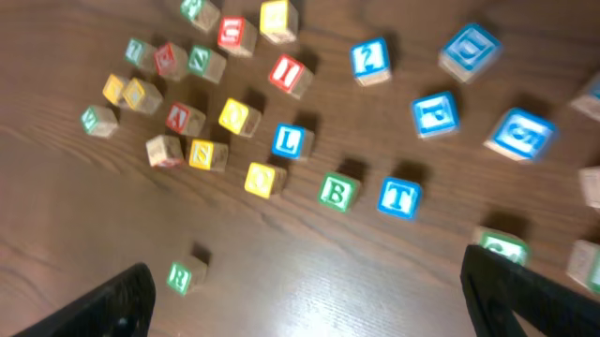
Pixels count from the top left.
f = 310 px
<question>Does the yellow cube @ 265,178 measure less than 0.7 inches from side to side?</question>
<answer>no</answer>
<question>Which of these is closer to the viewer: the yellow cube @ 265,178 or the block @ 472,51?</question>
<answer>the block</answer>
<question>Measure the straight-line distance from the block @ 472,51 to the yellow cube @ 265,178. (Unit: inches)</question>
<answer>8 inches</answer>
